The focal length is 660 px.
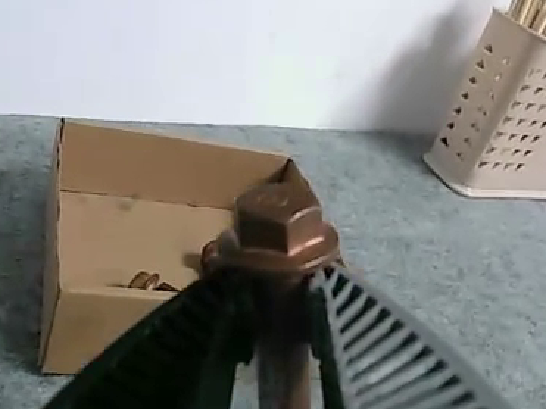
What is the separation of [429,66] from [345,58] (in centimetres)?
10.9

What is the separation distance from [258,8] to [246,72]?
2.25 inches

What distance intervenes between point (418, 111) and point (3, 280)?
1.543 ft

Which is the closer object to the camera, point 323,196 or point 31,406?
point 31,406

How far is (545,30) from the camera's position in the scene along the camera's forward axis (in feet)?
1.90

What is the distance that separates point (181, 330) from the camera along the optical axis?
0.11 meters

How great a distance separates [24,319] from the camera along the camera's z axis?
1.085 ft

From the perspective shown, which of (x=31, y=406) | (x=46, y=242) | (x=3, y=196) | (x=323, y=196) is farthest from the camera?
(x=323, y=196)

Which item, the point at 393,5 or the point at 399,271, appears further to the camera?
the point at 393,5

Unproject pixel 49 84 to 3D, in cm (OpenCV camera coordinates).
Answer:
(-16.2, -8.7, 48.2)

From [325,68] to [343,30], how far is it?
38 mm

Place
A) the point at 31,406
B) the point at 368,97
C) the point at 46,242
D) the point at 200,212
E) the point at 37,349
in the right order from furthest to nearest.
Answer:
1. the point at 368,97
2. the point at 200,212
3. the point at 46,242
4. the point at 37,349
5. the point at 31,406

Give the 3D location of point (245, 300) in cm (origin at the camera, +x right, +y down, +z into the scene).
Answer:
(-0.5, 1.6, 11.5)

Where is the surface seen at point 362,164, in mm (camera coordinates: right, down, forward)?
(82, -37, 601)

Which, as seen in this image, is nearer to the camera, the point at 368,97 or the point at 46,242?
the point at 46,242

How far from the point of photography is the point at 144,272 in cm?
35.7

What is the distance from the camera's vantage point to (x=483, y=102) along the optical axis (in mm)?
587

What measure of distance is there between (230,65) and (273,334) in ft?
1.49

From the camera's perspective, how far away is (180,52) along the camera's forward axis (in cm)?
51.8

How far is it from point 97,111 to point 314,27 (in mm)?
195

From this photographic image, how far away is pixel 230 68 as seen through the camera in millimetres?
549

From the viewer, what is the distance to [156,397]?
0.10 m

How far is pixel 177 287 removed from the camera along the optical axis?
15.04 inches
